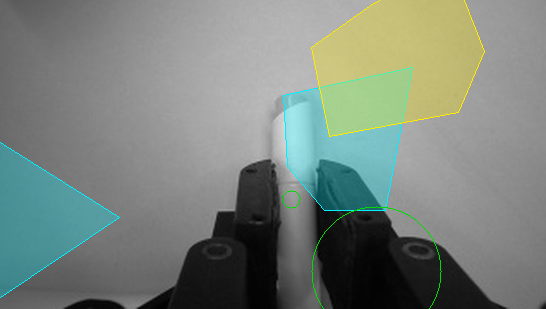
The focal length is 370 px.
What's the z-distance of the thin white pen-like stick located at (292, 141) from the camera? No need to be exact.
9 cm.

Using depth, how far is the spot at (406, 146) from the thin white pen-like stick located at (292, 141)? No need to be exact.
Looks like 5 cm.

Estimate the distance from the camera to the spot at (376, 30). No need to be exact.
It's 13 cm away.

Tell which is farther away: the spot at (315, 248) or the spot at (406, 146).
I think the spot at (406, 146).

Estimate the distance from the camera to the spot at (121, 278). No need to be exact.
It's about 11 cm away.

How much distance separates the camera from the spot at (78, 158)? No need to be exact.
I'd say 12 cm.

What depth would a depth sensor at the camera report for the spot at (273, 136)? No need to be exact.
Depth: 11 cm.

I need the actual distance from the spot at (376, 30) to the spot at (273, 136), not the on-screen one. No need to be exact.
Estimated: 6 cm.

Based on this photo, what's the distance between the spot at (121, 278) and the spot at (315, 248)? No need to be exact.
6 cm or so.

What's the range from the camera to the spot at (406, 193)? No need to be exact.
Looks like 12 cm.

